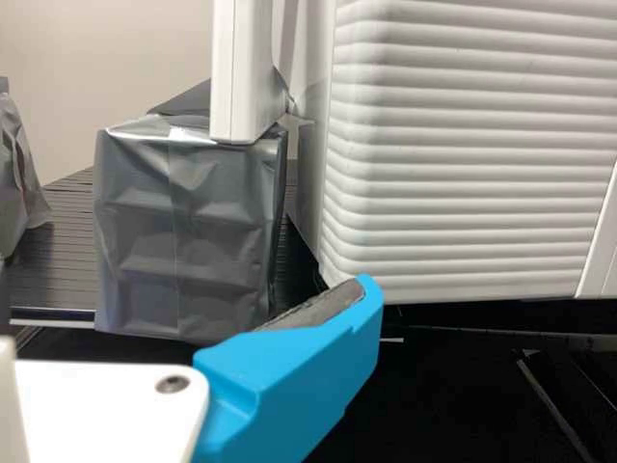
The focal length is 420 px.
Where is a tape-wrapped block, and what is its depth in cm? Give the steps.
Location: (188, 231)
Edges: (176, 339), (194, 115)
Size in pixels = √((194 - 176)² + (339 - 115)²) = 225 px
True size ≈ 12.0 cm
Distance = focal length · true size / size in pixels = 420 · 12.0 / 225 = 22.4 cm
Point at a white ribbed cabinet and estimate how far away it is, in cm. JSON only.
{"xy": [472, 146], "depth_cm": 18.0}
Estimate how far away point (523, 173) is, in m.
0.184
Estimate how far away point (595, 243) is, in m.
0.196
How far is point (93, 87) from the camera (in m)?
0.715
